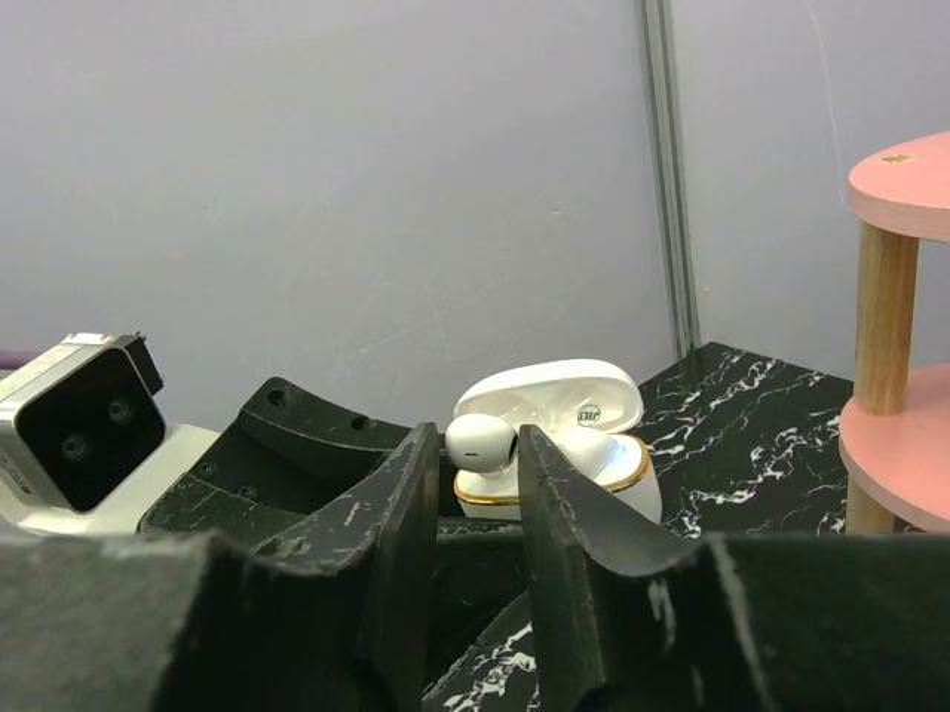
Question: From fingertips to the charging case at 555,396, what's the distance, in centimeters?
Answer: 2.5

